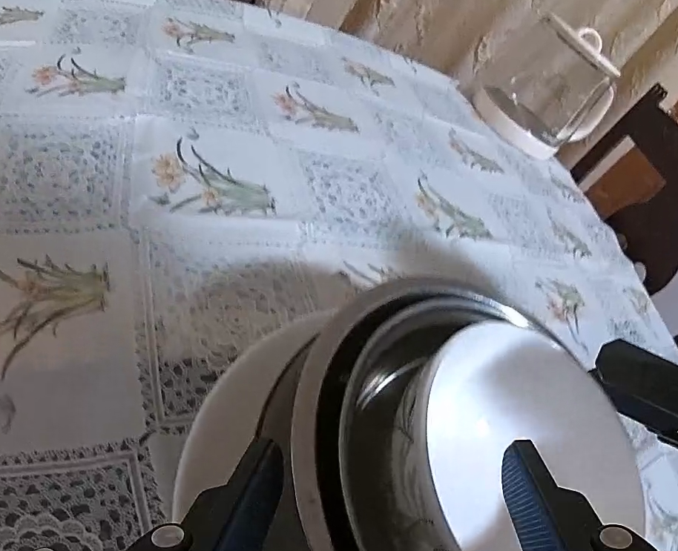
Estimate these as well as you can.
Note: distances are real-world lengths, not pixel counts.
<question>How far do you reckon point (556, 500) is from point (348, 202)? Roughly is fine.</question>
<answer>26 cm</answer>
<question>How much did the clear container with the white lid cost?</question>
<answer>The photo doesn't show what it cost, so I can't tell.</answer>
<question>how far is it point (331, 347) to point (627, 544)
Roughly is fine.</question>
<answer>10 cm</answer>
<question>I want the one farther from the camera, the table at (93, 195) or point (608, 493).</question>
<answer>The table at (93, 195)</answer>
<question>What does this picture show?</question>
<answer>It shows a gripper over a stack of round dishes on a table with a floral cloth, with a clear lidded container further back.</answer>
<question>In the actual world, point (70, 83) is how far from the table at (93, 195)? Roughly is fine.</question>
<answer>12 cm</answer>
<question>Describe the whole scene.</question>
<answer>A table is covered with a white cloth patterned with flower prints and lace-like squares. Close to the camera, dark gripper fingers are over a stack of round dishes, including metal ones and an upside-down white piece on top. A clear container with a white base and lid stands at the far edge, in front of a beige patterned curtain or wall.</answer>
